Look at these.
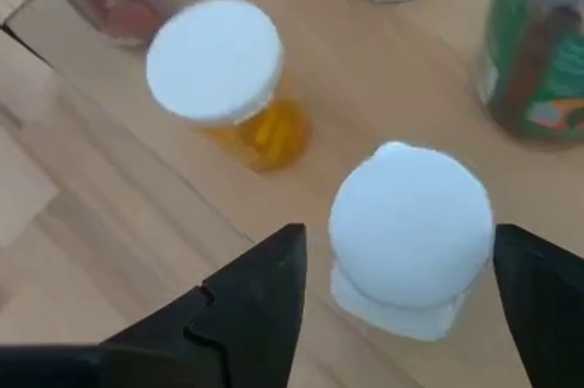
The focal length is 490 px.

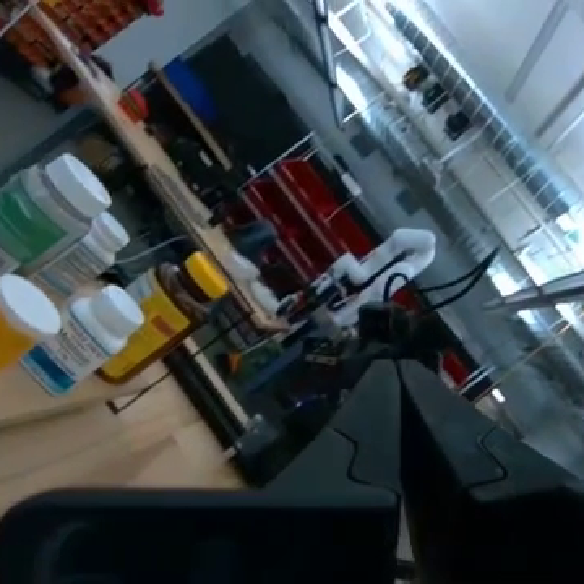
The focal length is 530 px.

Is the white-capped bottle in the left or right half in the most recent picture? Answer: left
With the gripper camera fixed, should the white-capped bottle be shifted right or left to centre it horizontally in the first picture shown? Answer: left
